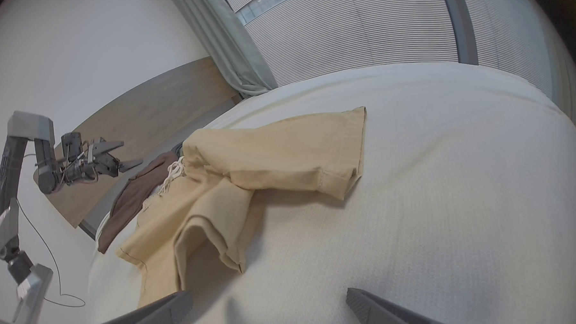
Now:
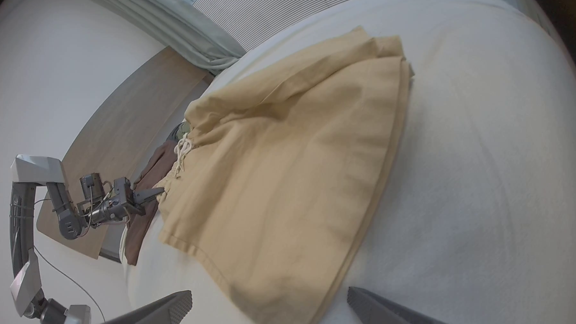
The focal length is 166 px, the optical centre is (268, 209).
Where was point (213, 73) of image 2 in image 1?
[242, 96]
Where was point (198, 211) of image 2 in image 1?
[151, 246]
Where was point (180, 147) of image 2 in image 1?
[173, 168]
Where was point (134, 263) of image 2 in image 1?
[103, 252]
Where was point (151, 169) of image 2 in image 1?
[147, 173]
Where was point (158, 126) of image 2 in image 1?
[174, 129]
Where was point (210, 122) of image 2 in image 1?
[196, 162]
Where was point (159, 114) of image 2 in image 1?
[179, 118]
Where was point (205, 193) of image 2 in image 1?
[160, 234]
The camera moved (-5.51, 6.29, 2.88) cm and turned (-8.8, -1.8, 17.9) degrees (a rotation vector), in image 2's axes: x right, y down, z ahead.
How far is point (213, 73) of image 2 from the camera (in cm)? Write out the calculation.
In image 1: (242, 96)
Lens distortion: too large to triangulate
Estimated depth ~ 100.5 cm
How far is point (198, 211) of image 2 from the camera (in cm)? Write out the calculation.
In image 1: (151, 246)
Lens distortion: too large to triangulate
Estimated depth ~ 17.6 cm
